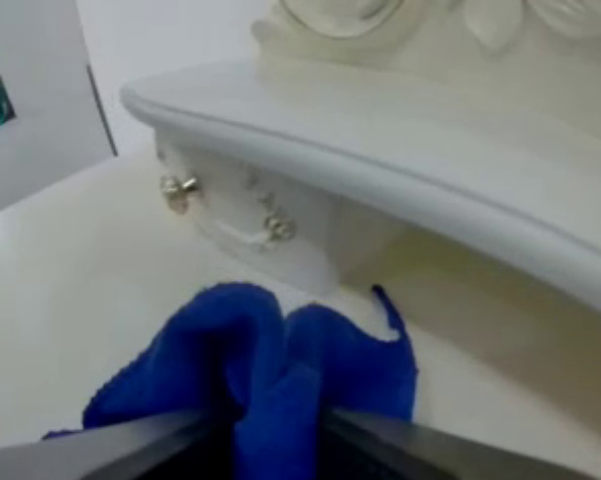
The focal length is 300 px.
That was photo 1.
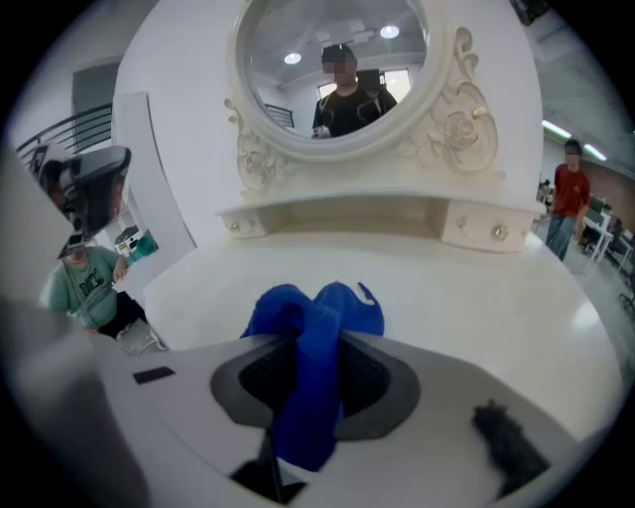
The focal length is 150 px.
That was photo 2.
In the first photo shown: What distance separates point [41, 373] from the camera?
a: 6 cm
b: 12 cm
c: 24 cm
b
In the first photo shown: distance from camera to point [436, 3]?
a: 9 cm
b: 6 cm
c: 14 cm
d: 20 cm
c
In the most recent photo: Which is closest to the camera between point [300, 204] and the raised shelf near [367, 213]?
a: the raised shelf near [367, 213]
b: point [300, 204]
a
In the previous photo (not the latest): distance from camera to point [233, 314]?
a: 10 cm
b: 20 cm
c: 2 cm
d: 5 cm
a
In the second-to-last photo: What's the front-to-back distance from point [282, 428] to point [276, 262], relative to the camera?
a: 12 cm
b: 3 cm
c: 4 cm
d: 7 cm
d
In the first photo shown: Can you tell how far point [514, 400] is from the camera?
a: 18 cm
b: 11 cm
b
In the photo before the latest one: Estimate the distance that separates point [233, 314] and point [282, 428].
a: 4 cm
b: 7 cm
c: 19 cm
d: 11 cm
a
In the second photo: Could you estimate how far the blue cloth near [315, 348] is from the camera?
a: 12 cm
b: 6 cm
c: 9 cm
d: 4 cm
c
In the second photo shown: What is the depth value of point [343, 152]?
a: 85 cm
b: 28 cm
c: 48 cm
b
